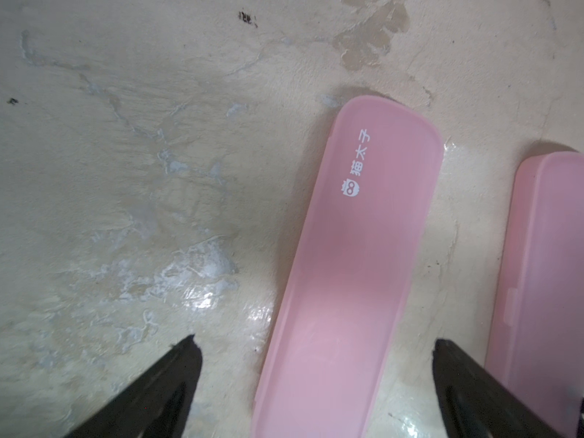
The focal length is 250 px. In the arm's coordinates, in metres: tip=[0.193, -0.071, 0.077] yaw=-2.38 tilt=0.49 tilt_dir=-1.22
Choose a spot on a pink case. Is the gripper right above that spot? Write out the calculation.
Pink case: at (348, 285)
Going straight down, the gripper lands at: (303, 303)
Offset right in the picture ≈ 0.027 m
Offset up in the picture ≈ 0.008 m
Picture right, in the arm's axes = (cos(yaw), sin(yaw)) = (cos(-2.38), sin(-2.38)) = (-0.724, -0.690)
Picture up, in the arm's axes = (-sin(yaw), cos(yaw)) = (0.690, -0.724)
Move = offset right * picture right + offset up * picture up = 0.027 * (-0.724, -0.690) + 0.008 * (0.690, -0.724) = (-0.014, -0.024) m
New position = tip + move = (0.193, -0.071) + (-0.014, -0.024) = (0.179, -0.095) m
Length of the move = sqrt((-0.014)^2 + (-0.024)^2) = 0.028 m
Lined up (within 0.02 m)? 0.028 >= 0.02, so no
